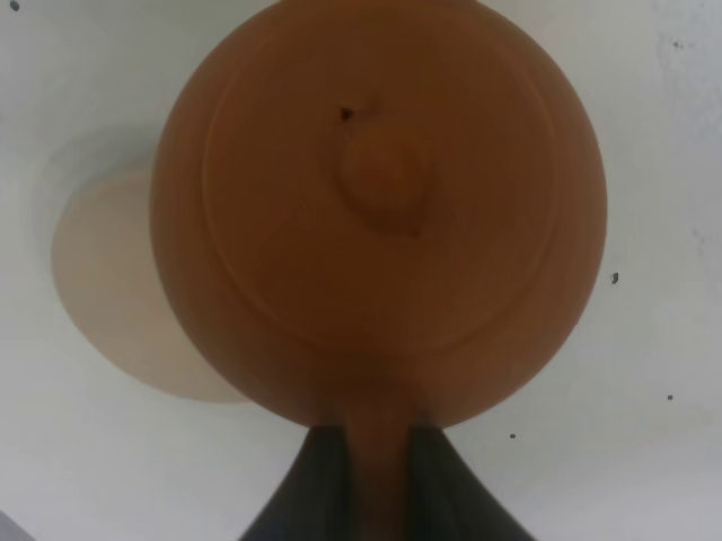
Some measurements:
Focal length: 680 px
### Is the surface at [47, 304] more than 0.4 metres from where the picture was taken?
No.

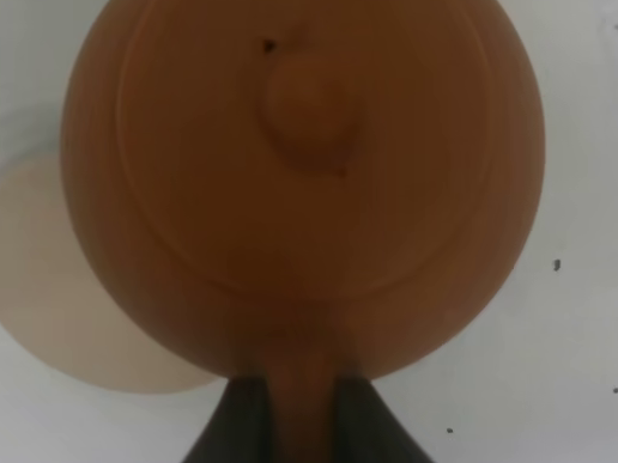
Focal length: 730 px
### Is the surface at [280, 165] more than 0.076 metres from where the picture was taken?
Yes.

